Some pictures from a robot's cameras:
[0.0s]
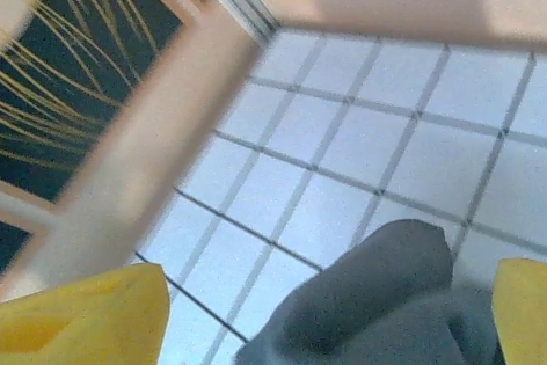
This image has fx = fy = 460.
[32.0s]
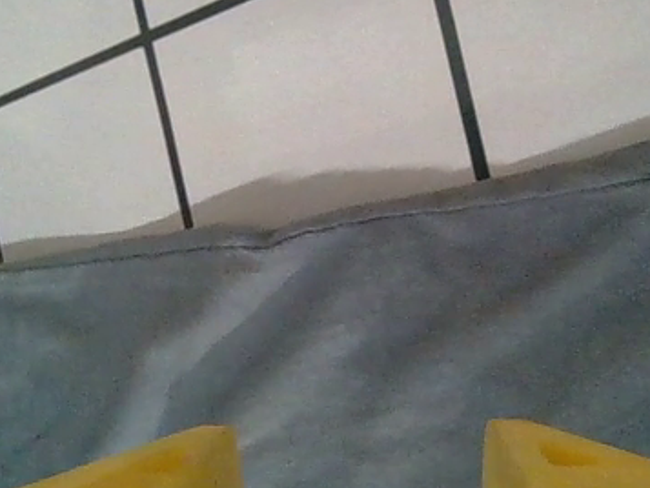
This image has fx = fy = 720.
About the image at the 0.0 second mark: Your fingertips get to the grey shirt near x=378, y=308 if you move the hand 42mm to the right, 212mm down and 176mm forward.
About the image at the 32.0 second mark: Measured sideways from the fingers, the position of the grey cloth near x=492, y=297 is 35mm to the right.
